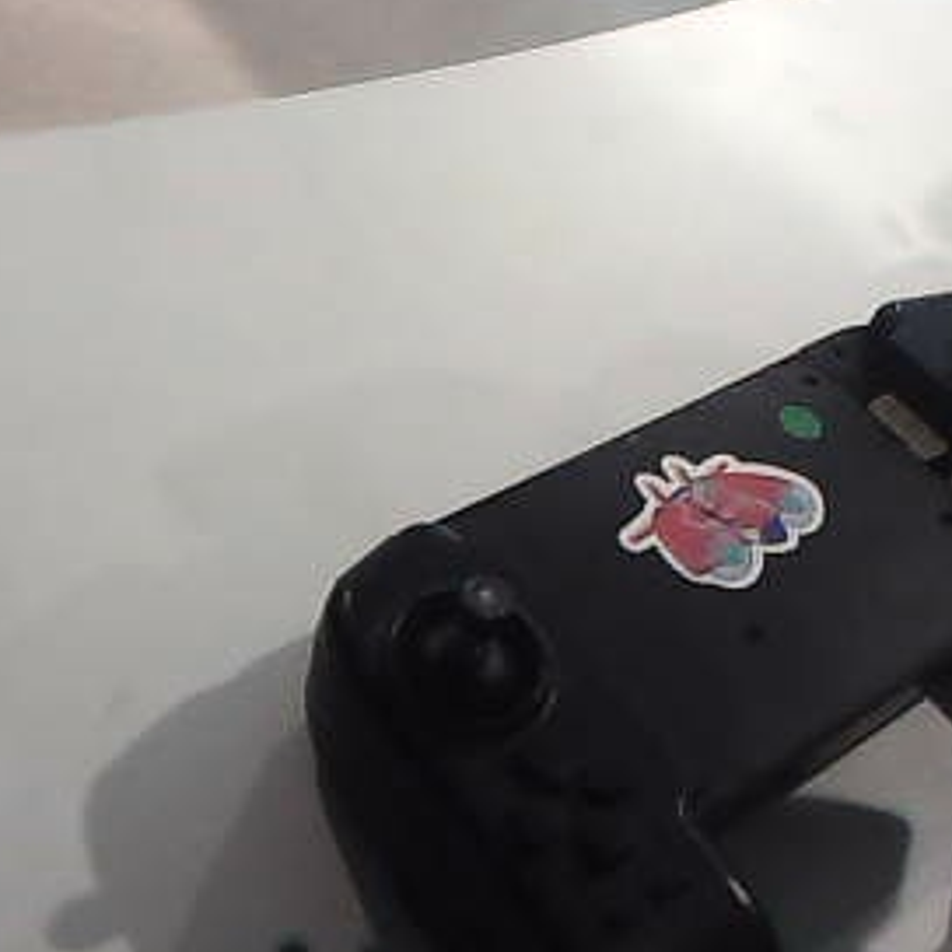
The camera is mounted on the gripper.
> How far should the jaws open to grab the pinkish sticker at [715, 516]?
3.5 cm
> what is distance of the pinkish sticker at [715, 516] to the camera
34.0 cm
